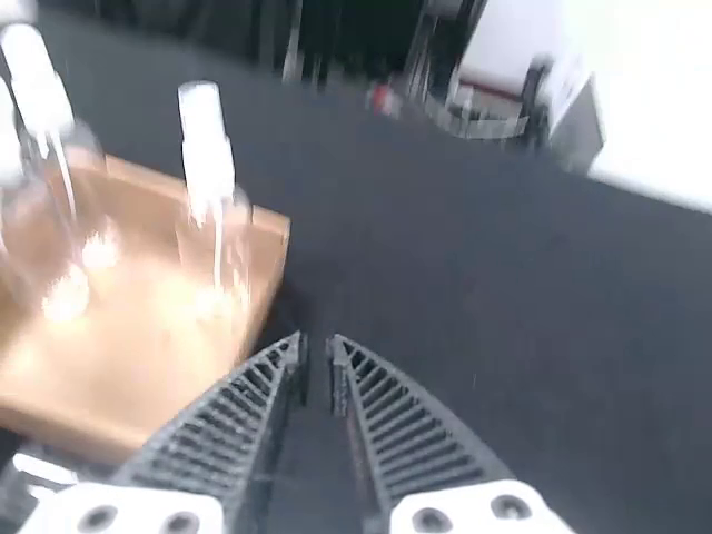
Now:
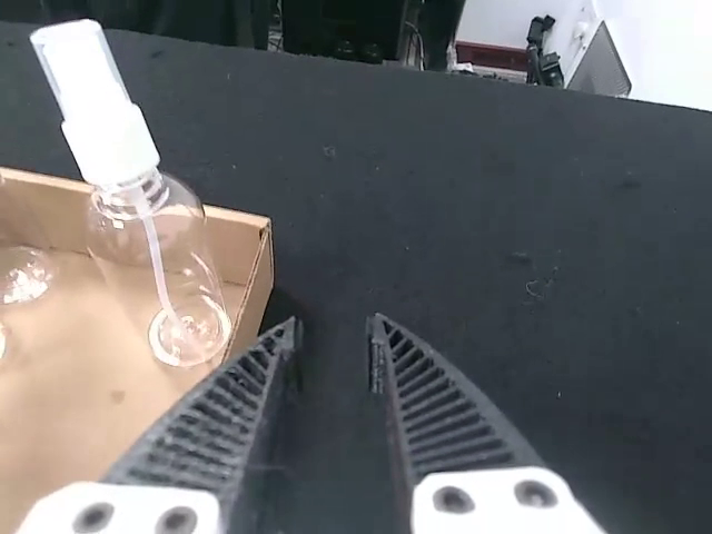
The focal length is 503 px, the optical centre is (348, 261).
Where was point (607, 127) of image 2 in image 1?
[553, 188]
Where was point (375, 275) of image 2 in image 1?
[356, 277]
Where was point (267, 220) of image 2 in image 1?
[288, 230]
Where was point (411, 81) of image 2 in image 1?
[407, 126]
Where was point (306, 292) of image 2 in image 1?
[304, 282]
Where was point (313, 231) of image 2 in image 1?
[314, 237]
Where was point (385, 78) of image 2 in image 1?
[387, 120]
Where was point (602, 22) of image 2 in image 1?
[592, 76]
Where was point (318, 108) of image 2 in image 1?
[331, 138]
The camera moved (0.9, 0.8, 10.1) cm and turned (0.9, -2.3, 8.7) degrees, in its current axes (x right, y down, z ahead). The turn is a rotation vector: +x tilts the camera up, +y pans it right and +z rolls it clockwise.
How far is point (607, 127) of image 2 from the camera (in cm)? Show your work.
In image 1: (553, 188)
Lens distortion: small
Corrected for the turn = (553, 188) rotated by (-0.9, 2.3, -8.7) degrees = (563, 163)
Parallax in x = 563 − 607 = -44 px
Pixels from centre = 563 − 348 = 215 px
Depth = (focal length × move right − pixels from centre × move ahead) ÷ parallax = (503 × 0.9 − 215 × 10.1) ÷ (-44) = (452.7 − 2171.5) ÷ (-44) = -1718.8 ÷ (-44) = 39.1 cm
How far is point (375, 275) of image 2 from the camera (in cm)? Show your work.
In image 1: (356, 277)
Lens distortion: small
Corrected for the turn = (356, 277) rotated by (-0.9, 2.3, -8.7) degrees = (379, 282)
Parallax in y = 282 − 275 = 7 px, too small to triangulate
Estimated depth ≈ 30.5 cm
